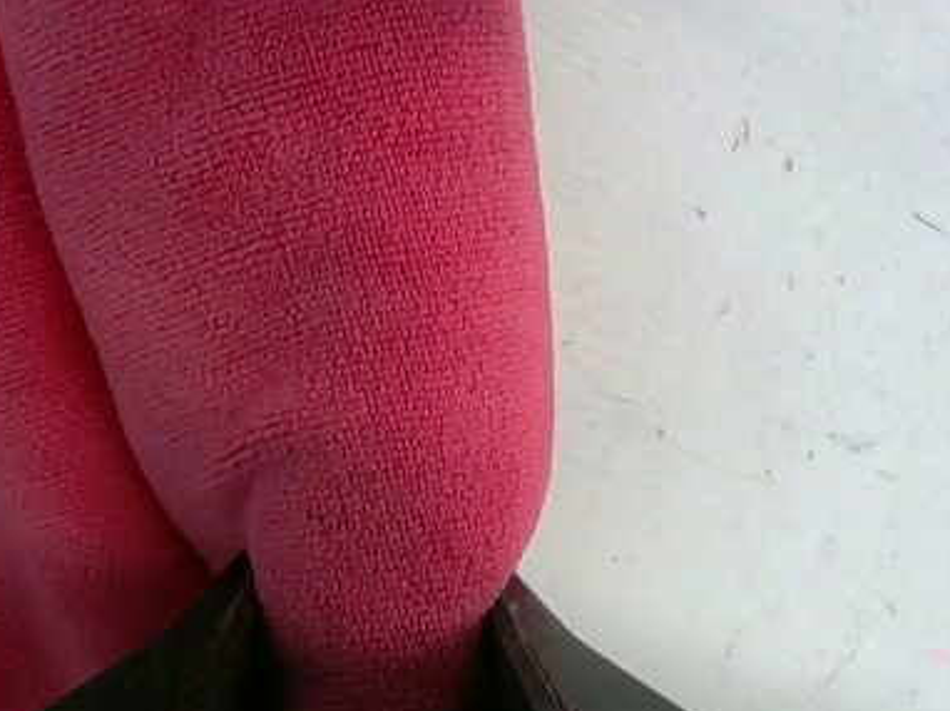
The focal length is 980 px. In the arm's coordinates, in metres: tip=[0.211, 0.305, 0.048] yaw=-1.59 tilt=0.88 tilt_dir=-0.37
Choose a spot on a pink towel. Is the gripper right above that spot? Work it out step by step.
Pink towel: at (133, 157)
Going straight down, the gripper lands at: (373, 583)
Gap right in the picture ≈ -0.036 m
Gap up in the picture ≈ 0.059 m
Picture right, in the arm's axes = (cos(yaw), sin(yaw)) = (cos(-1.59), sin(-1.59)) = (-0.019, -1.000)
Picture up, in the arm's axes = (-sin(yaw), cos(yaw)) = (1.000, -0.019)
Move = gap right × picture right + gap up × picture up = -0.036 × (-0.019, -1.000) + 0.059 × (1.000, -0.019) = (0.060, 0.035) m
Goal = tip + move = (0.211, 0.305) + (0.060, 0.035) = (0.271, 0.340) m
Length of the move = √(0.060² + 0.035²) = 0.069 m
Lined up (within 0.02 m)? 0.069 ≥ 0.02, so no
